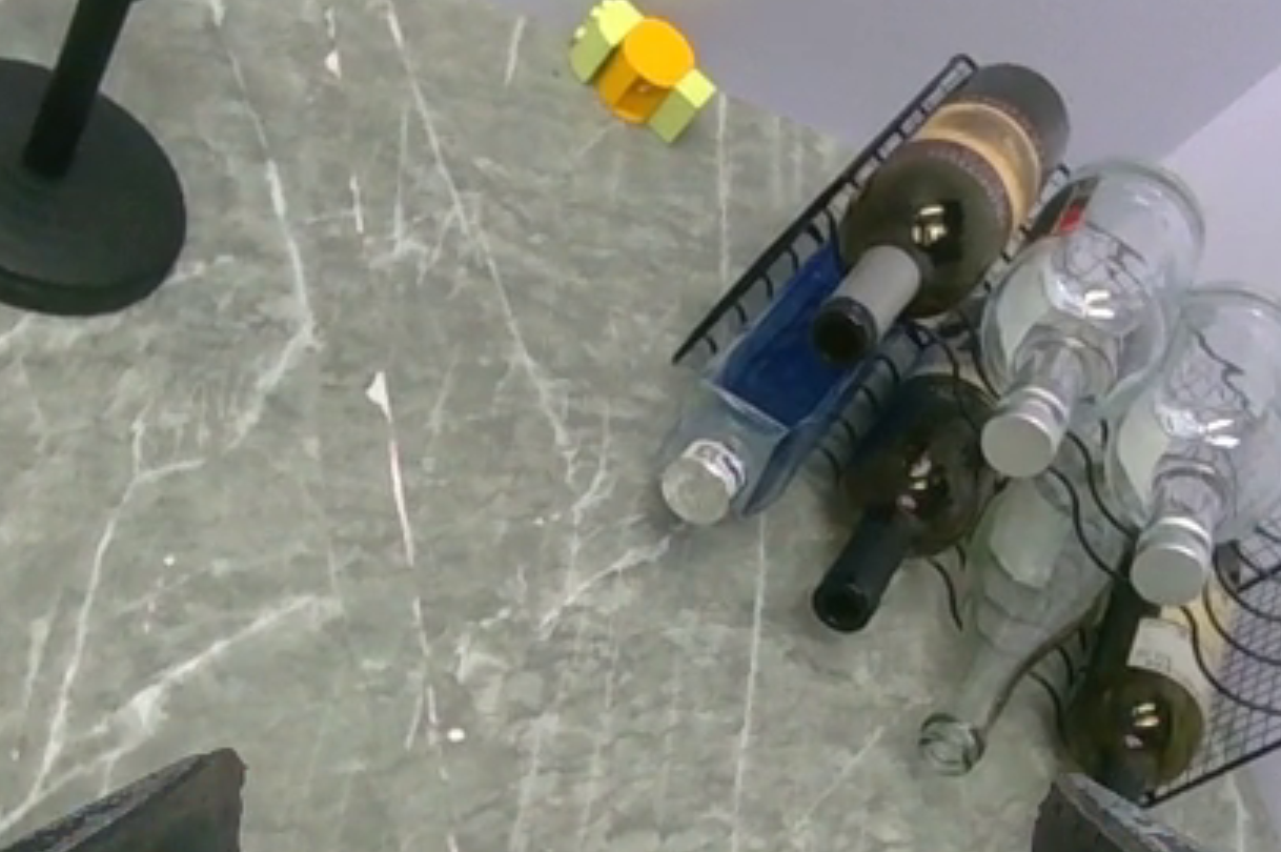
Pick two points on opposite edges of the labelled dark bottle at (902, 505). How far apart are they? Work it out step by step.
Real size ~ 7.0 cm
Edges: (843, 470), (959, 540)
Size in the image = sqrt((959 - 843)**2 + (540 - 470)**2) = 135 px
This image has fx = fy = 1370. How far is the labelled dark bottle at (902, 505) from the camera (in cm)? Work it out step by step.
Distance = focal length * real size / size in the image = 1370 * 7.0 / 135 = 71.0 cm
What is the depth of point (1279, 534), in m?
0.94
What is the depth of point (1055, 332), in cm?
66.5
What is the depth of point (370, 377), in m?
0.60
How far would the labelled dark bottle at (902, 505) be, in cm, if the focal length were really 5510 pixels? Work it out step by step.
Distance = focal length * real size / size in the image = 5510 * 7.0 / 135 = 285.7 cm
